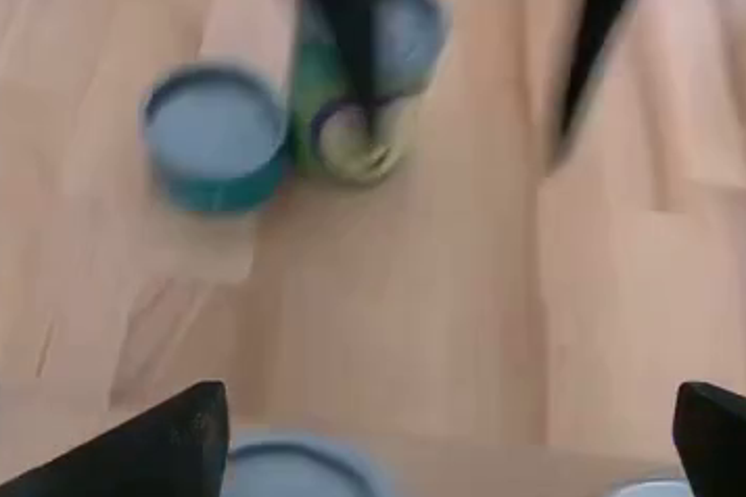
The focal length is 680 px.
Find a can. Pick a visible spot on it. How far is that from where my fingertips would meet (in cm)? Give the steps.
Where the fingertips would meet: pixel (463, 405), depth ≈ 10.9 cm
Can: pixel (216, 115), depth ≈ 30.7 cm
Ahead = object depth − fingertip depth = 30.7 − 10.9 = 19.8 cm
Right of the fingertips ≈ -9.3 cm
Down from the fingertips ≈ -9.8 cm
Total distance = √(ahead² + right² + down²) = √(19.8² + (-9.3)² + (-9.8)²) = 24.0 cm
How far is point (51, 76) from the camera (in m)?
0.330
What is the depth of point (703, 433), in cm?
9.8
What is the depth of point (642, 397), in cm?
32.0
